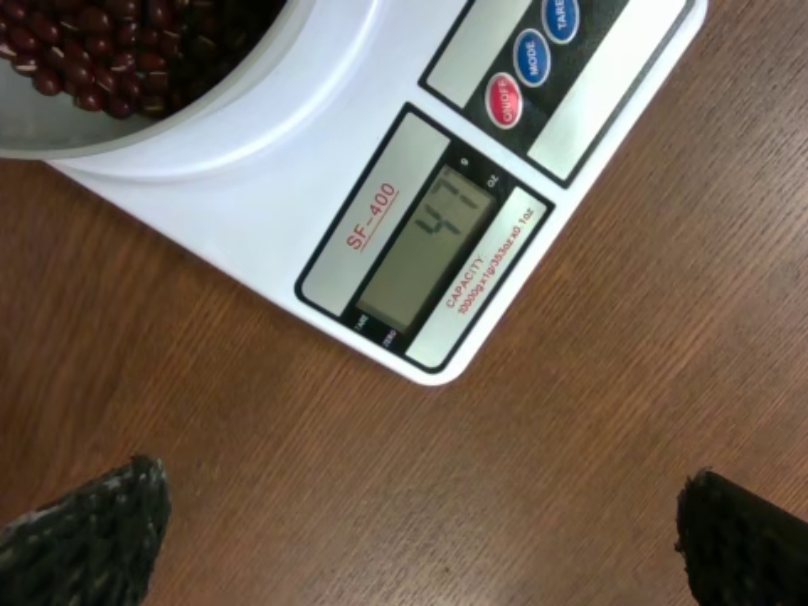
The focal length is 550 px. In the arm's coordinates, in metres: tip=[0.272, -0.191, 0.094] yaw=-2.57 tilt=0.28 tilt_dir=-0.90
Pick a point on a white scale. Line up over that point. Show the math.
White scale: at (377, 186)
Where the gripper would land: (438, 359)
Error right in the picture ≈ -0.019 m
Error up in the picture ≈ 0.056 m
Picture right, in the arm's axes = (cos(yaw), sin(yaw)) = (cos(-2.57), sin(-2.57)) = (-0.841, -0.541)
Picture up, in the arm's axes = (-sin(yaw), cos(yaw)) = (0.541, -0.841)
Move = error right × picture right + error up × picture up = -0.019 × (-0.841, -0.541) + 0.056 × (0.541, -0.841) = (0.046, -0.037) m
Target = tip + move = (0.272, -0.191) + (0.046, -0.037) = (0.318, -0.228) m
Distance to move = √(0.046² + (-0.037)²) = 0.059 m
Lined up before moving (within 0.02 m)? 0.059 ≥ 0.02, so no
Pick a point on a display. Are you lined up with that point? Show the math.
Display: at (457, 204)
Where the gripper would land: (438, 359)
Error right in the picture ≈ 0.005 m
Error up in the picture ≈ 0.050 m
Picture right, in the arm's axes = (cos(yaw), sin(yaw)) = (cos(-2.57), sin(-2.57)) = (-0.841, -0.541)
Picture up, in the arm's axes = (-sin(yaw), cos(yaw)) = (0.541, -0.841)
Move = error right × picture right + error up × picture up = 0.005 × (-0.841, -0.541) + 0.050 × (0.541, -0.841) = (0.023, -0.045) m
Target = tip + move = (0.272, -0.191) + (0.023, -0.045) = (0.295, -0.236) m
Distance to move = √(0.023² + (-0.045)²) = 0.051 m
Lined up (within 0.02 m)? 0.051 ≥ 0.02, so no
